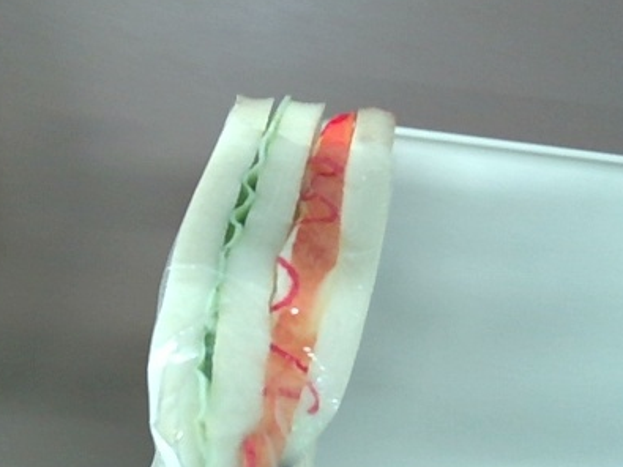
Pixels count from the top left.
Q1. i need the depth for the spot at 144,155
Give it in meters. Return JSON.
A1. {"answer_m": 0.281}

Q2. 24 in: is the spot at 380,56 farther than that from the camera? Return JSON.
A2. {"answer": false}

